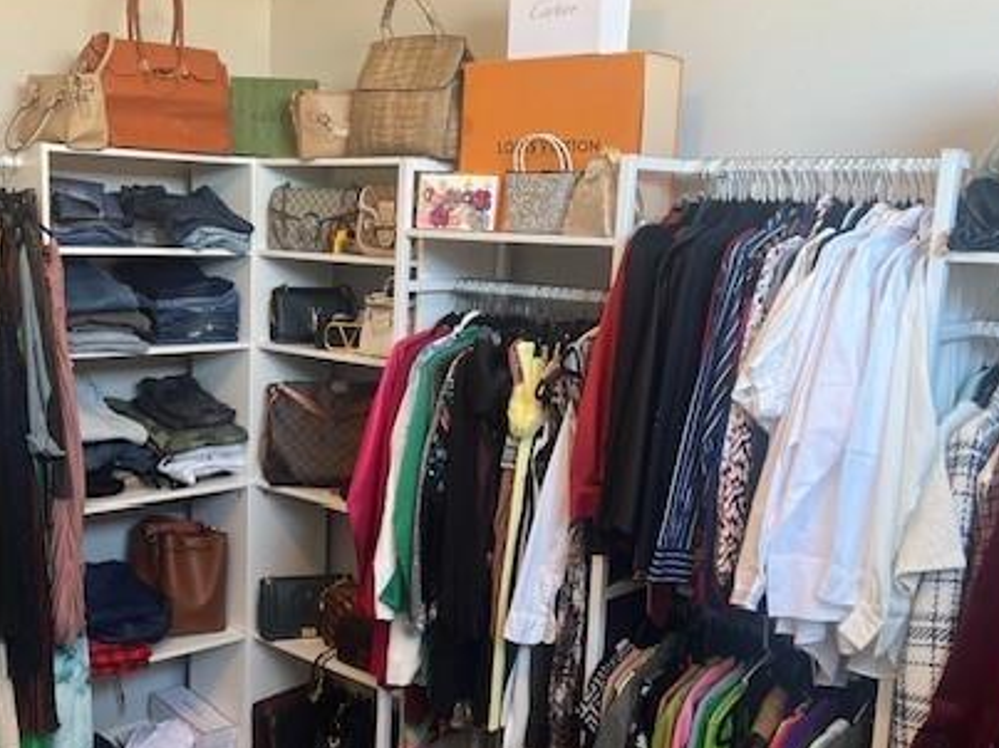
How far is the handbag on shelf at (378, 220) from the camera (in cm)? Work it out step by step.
Edge pixels: (376, 184), (375, 256)
True size ≈ 17.6 cm
Size in the image = √((376 − 375)² + (256 − 184)²) = 72 px
Focal length ≈ 1260 px
Depth = focal length × true size ÷ size in the image = 1260 × 17.6 ÷ 72 = 308.0 cm
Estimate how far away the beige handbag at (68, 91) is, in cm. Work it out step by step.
Edge pixels: (98, 34), (98, 148)
True size ≈ 26.5 cm
Size in the image = 148 − 34 = 114 px
Depth = focal length × true size ÷ size in the image = 1260 × 26.5 ÷ 114 = 292.9 cm
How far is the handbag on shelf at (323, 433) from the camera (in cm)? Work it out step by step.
Edge pixels: (260, 433), (362, 433)
True size ≈ 27.1 cm
Size in the image = 362 − 260 = 102 px
Depth = focal length × true size ÷ size in the image = 1260 × 27.1 ÷ 102 = 334.8 cm
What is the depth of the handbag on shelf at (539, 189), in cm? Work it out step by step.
Edge pixels: (539, 132), (539, 234)
True size ≈ 21.6 cm
Size in the image = 234 − 132 = 102 px
Depth = focal length × true size ÷ size in the image = 1260 × 21.6 ÷ 102 = 266.8 cm
